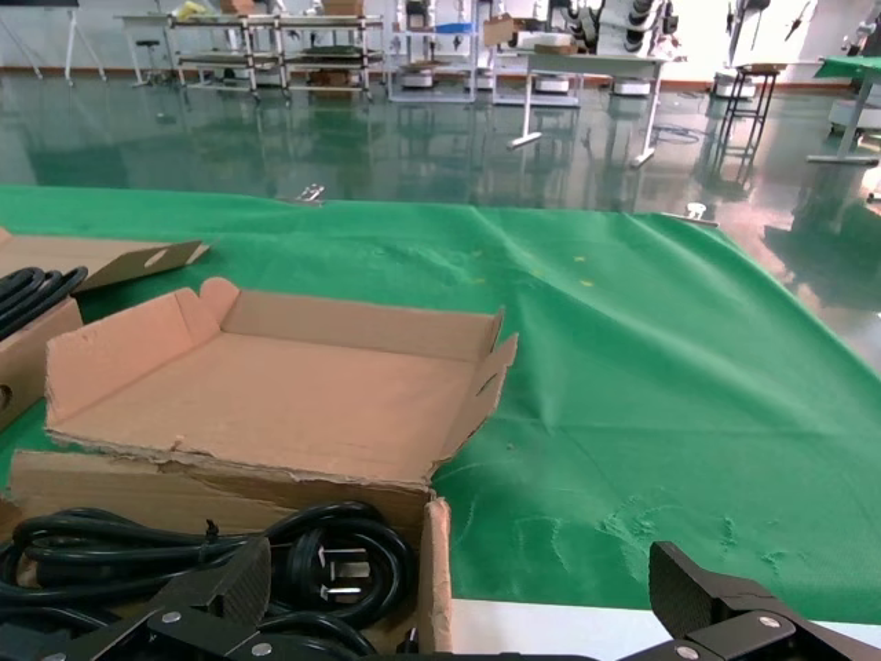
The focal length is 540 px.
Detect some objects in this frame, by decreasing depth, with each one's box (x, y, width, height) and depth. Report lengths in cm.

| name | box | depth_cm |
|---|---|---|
| black stool | [721, 63, 65, 86] | 326.7 |
| open cardboard box | [483, 14, 35, 33] | 304.4 |
| white folding table | [508, 52, 158, 116] | 291.1 |
| green tablecloth | [0, 187, 881, 435] | 40.3 |
| black power cable | [0, 267, 88, 75] | 37.9 |
| open cardboard box | [0, 227, 208, 203] | 36.3 |
| open cardboard box | [10, 278, 508, 373] | 34.0 |
| black power cable | [0, 501, 417, 156] | 24.5 |

